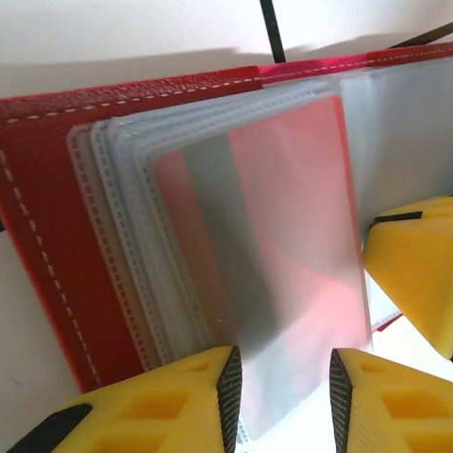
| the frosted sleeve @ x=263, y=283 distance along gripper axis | 0.010m |
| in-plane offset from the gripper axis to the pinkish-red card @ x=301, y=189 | Right 0.004m, then up 0.039m |
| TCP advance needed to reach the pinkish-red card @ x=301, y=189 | 0.022m |
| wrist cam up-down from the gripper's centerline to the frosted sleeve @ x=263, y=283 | Up 0.018m |
